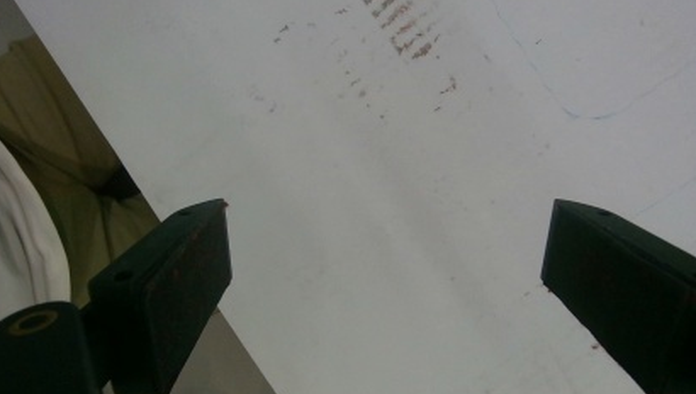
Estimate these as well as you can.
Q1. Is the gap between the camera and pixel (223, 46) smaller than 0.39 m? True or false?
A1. true

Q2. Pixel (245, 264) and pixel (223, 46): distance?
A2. around 166 mm

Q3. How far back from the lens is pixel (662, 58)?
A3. around 263 mm

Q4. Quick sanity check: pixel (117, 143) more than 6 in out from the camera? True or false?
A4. true

